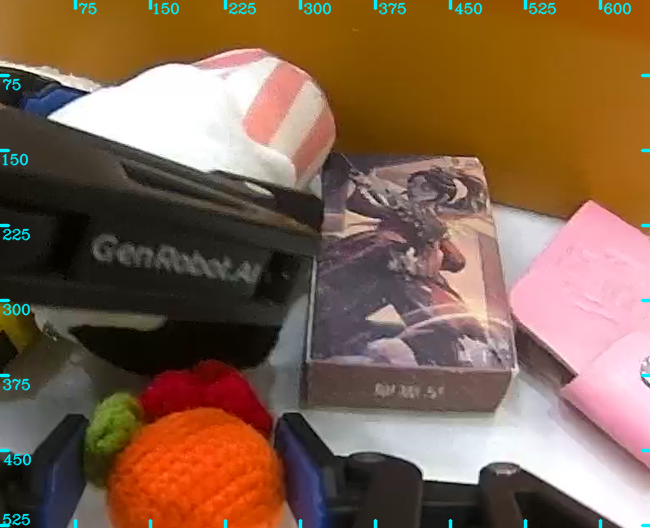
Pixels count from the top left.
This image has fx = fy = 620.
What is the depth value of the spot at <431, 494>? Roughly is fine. Its depth is about 9cm.
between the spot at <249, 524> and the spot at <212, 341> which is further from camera It would be the spot at <212, 341>.
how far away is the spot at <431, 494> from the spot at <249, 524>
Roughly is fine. About 3cm, straight-line.
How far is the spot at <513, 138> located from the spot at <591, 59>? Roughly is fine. Straight line: 4cm.
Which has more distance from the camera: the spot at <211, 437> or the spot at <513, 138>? The spot at <513, 138> sits farther back.
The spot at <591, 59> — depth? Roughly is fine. Roughly 16cm.
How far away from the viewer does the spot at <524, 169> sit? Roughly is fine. 19cm.
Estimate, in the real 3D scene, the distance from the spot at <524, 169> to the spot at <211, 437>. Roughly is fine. My estimate is 13cm.
